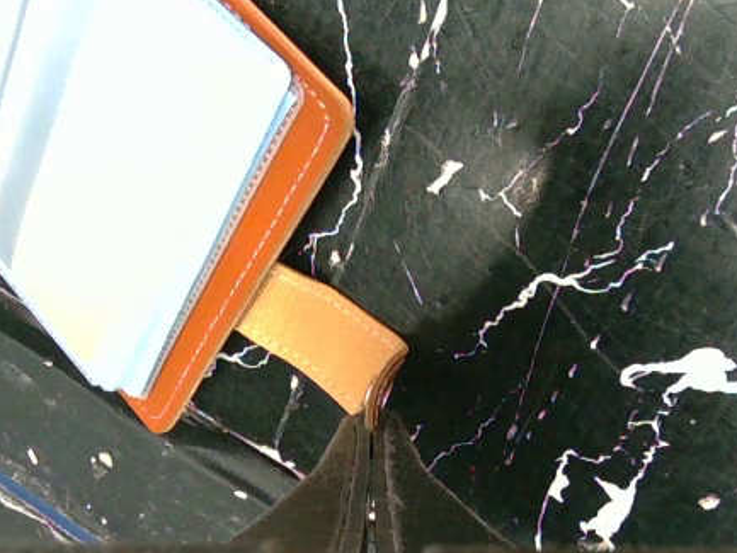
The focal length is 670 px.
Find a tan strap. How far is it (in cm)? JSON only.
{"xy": [298, 319], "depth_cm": 15.3}
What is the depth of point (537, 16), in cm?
11.6
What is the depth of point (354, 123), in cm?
13.7
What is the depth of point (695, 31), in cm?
10.8
